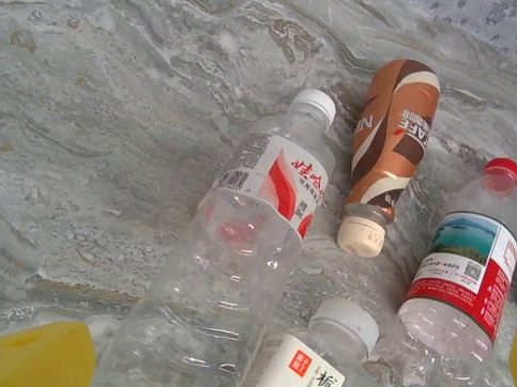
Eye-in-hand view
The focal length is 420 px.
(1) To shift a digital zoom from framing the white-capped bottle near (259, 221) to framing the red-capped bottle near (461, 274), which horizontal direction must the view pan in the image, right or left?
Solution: right
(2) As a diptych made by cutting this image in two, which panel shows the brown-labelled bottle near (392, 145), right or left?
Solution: right
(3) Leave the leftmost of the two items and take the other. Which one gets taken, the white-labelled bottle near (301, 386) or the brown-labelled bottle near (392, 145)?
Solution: the brown-labelled bottle
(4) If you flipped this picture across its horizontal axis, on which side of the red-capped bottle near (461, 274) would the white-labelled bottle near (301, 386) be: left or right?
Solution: left
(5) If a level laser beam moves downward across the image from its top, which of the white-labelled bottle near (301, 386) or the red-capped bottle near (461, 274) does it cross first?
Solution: the red-capped bottle
